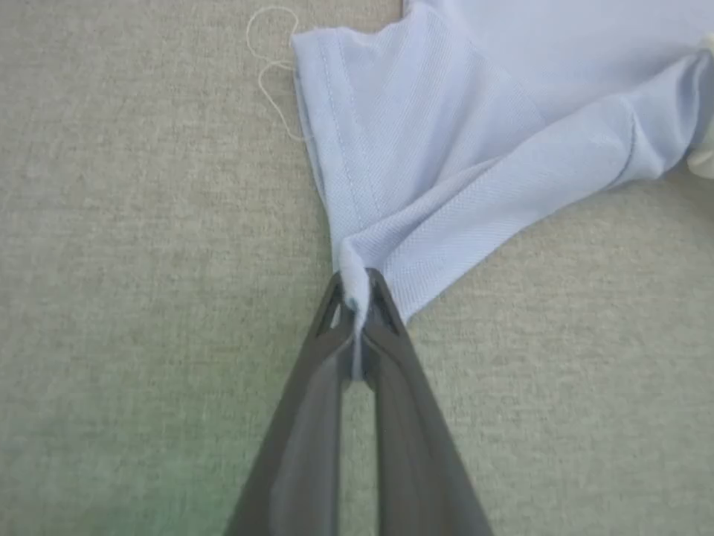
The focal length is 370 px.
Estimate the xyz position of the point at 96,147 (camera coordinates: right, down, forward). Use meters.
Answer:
(-0.091, -0.042, 0.120)

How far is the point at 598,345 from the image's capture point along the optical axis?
5.13 inches

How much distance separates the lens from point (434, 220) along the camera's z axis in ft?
0.398

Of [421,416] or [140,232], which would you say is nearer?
[421,416]

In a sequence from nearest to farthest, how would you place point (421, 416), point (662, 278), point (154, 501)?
point (421, 416)
point (154, 501)
point (662, 278)

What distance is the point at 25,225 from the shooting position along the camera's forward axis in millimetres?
109

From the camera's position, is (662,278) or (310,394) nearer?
(310,394)

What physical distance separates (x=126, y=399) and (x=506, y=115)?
165 millimetres

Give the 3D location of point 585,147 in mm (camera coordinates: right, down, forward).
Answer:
(85, -45, 135)

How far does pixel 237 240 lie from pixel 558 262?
0.116 meters

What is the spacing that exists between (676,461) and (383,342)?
0.127 m

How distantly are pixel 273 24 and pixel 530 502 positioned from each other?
0.201 m

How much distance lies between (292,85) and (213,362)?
0.351 ft

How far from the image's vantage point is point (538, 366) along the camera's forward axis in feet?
0.408

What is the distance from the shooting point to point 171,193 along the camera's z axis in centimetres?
11.9

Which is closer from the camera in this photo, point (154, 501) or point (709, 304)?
point (154, 501)

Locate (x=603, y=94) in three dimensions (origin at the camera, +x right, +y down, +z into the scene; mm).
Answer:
(109, -77, 158)

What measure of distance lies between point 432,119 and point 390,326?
90mm

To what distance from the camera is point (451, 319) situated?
12.3 cm

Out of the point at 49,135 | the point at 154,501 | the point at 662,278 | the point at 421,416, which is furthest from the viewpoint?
the point at 662,278

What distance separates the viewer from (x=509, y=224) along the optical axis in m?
0.133

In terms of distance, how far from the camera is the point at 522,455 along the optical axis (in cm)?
11.7

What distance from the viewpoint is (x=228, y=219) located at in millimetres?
119
